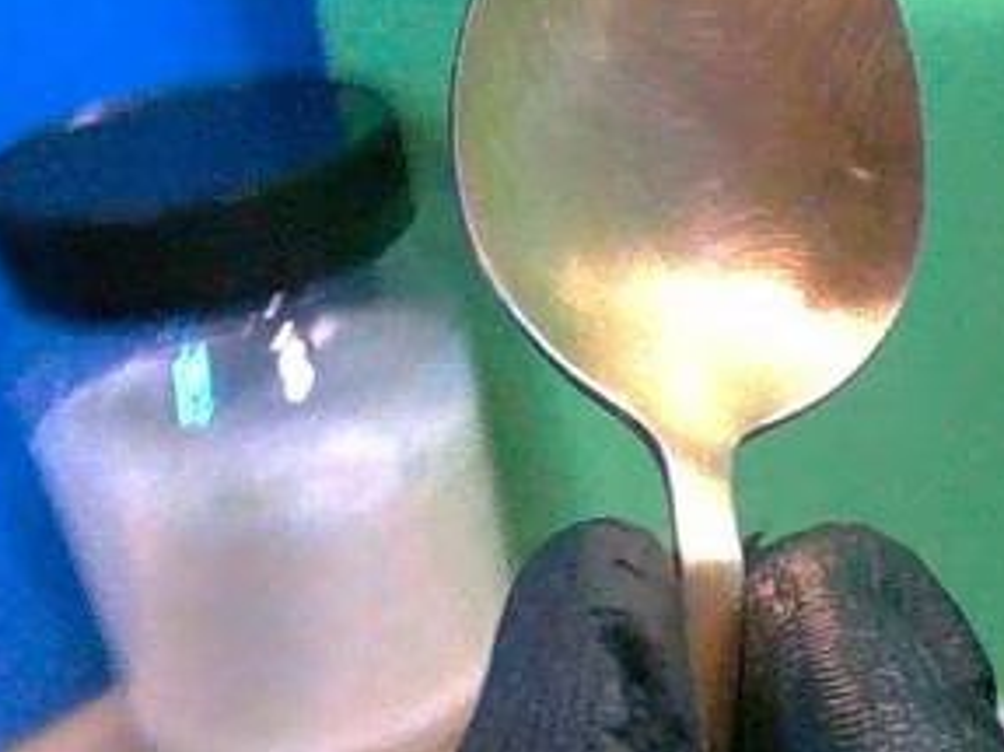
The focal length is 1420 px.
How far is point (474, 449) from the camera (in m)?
0.331
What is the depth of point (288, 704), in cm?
33.4
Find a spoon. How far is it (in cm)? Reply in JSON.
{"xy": [690, 78], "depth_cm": 11.6}
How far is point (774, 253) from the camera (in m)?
0.118
